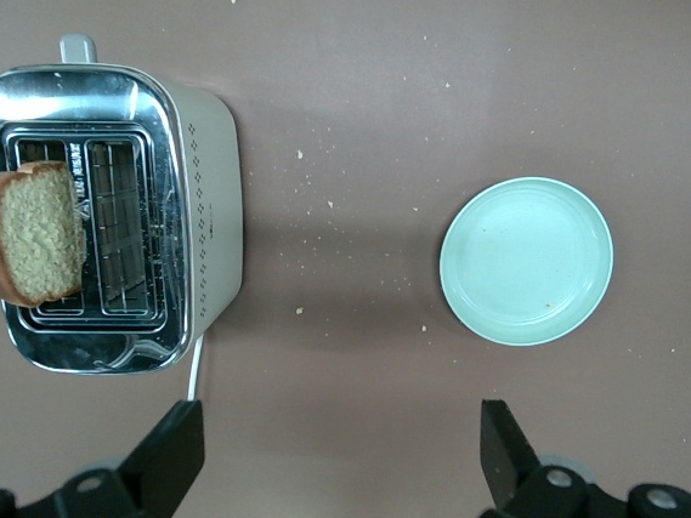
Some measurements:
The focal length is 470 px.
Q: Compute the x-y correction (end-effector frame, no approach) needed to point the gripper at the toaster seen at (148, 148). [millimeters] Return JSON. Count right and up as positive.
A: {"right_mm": -158, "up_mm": 108}
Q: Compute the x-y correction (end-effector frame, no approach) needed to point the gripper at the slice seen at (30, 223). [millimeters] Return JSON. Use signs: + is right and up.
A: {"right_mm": -241, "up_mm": 52}
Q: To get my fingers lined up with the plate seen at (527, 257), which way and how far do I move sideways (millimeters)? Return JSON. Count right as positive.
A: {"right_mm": 190}
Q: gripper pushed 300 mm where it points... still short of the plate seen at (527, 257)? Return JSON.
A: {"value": true}
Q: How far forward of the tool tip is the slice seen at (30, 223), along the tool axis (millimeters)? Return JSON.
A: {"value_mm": 182}
